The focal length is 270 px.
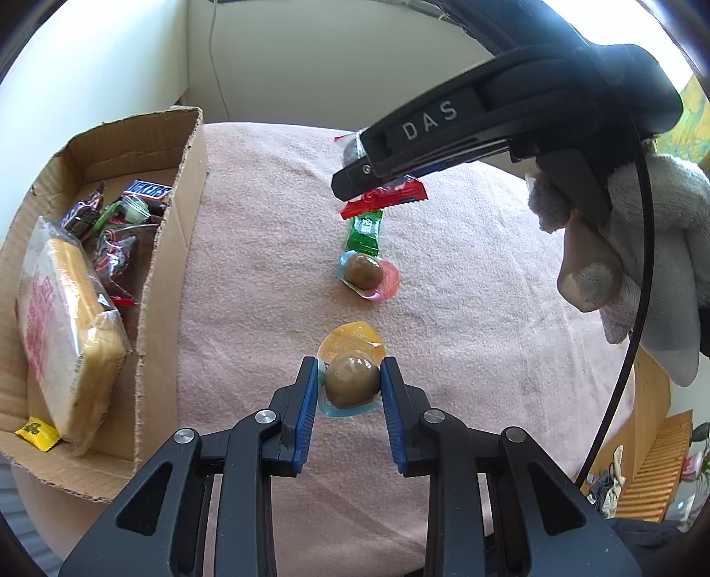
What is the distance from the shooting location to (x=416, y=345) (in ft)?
0.461

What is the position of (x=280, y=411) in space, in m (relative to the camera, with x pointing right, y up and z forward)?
(-0.022, -0.038, 0.079)

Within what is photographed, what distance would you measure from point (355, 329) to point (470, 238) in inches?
5.05

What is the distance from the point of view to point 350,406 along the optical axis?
104 mm

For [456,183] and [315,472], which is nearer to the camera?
[315,472]

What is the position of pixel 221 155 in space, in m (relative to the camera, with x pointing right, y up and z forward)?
(-0.095, 0.102, 0.167)

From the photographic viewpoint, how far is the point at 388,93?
1.820ft

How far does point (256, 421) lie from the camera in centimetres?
7.2

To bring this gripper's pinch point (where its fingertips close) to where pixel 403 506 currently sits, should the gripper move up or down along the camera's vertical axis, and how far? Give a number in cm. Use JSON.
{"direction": "down", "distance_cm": 6.8}

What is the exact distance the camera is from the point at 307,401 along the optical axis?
0.085 meters

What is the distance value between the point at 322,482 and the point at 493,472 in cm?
7.4

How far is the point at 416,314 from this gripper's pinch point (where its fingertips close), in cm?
4.8

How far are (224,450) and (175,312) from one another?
79 millimetres

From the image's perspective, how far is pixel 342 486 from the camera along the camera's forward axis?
100 millimetres

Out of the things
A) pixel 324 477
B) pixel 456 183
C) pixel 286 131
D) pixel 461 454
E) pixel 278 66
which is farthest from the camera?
pixel 278 66

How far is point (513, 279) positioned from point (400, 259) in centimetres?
10.0

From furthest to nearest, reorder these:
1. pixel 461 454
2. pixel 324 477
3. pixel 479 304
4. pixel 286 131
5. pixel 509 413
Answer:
pixel 286 131, pixel 479 304, pixel 509 413, pixel 324 477, pixel 461 454

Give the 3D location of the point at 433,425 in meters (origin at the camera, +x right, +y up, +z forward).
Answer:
(0.024, -0.038, 0.070)

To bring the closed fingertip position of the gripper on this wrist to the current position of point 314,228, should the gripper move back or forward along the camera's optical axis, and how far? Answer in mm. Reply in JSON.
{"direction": "forward", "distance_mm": 28}

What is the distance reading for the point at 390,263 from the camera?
0.159m

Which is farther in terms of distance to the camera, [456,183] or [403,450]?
[456,183]

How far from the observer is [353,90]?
0.542 metres

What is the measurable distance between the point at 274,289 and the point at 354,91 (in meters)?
0.652

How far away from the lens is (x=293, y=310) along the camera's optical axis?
133 millimetres

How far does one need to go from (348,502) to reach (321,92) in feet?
2.440

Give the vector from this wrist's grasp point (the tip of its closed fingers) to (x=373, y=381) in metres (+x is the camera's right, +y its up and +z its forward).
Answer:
(0.009, 0.000, -0.026)

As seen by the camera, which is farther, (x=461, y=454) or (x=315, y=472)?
(x=315, y=472)
